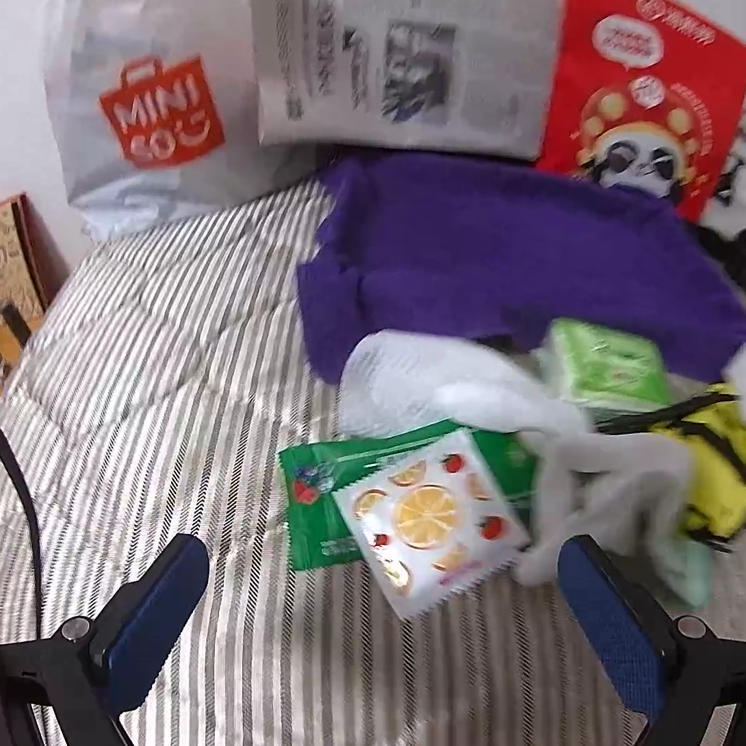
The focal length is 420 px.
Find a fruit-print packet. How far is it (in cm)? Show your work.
Position in the image: (431, 521)
Edge pixels: (366, 558), (499, 488)
Apparent size = √((499 - 366)² + (558 - 488)²) = 150 px
Real size ≈ 6.5 cm
Distance from the camera = focal length × real size / apparent size = 420 × 6.5 / 150 = 18.2 cm
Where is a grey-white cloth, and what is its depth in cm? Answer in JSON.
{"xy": [153, 401], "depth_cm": 21.4}
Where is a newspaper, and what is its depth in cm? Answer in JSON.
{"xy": [358, 76], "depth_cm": 27.2}
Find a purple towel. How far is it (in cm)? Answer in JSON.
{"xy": [431, 243], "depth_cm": 29.4}
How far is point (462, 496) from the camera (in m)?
0.176
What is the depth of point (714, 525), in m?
0.153
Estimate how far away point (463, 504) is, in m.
0.175
